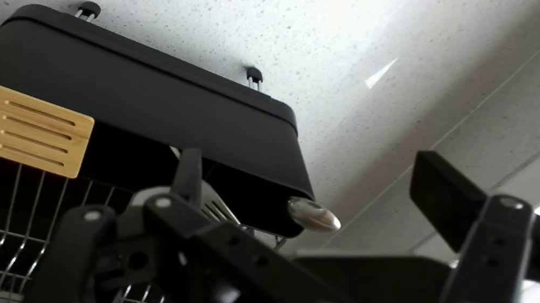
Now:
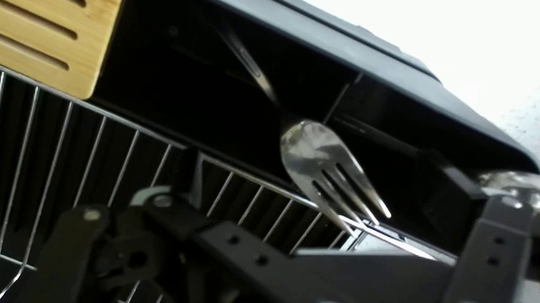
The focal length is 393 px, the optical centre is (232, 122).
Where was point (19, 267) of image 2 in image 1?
[22, 239]
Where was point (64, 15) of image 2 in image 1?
[59, 143]
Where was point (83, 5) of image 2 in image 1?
[70, 139]
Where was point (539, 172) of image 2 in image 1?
[311, 198]
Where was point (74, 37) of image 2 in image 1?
[66, 152]
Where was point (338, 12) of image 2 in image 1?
[238, 58]
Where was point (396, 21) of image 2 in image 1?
[278, 63]
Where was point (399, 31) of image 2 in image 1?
[281, 69]
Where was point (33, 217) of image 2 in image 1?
[31, 207]
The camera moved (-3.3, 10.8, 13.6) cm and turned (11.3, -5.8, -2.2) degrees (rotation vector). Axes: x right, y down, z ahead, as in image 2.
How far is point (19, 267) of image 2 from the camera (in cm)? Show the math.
Match in image 1: (22, 239)
Lens distortion: small
Corrected for the turn = (22, 239) rotated by (-11.3, 5.8, 2.2) degrees = (51, 313)
Parallax in y = 313 - 267 = 46 px
Pixels from centre = 313 - 122 = 191 px
Depth = (focal length · move down - pixels from centre · move ahead) / parallax = (393 · 10.8 - 191 · 13.6) / 46 = (4244.4 - 2597.6) / 46 = 1646.8 / 46 = 35.8 cm
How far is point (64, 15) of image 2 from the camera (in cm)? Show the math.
Match in image 1: (59, 143)
Lens distortion: small
Corrected for the turn = (59, 143) rotated by (-11.3, 5.8, 2.2) degrees = (98, 214)
Parallax in y = 214 - 15 = 199 px
Pixels from centre = 214 - 122 = 92 px
Depth = (focal length · move down - pixels from centre · move ahead) / parallax = (393 · 10.8 - 92 · 13.6) / 199 = (4244.4 - 1251.2) / 199 = 2993.2 / 199 = 15.0 cm
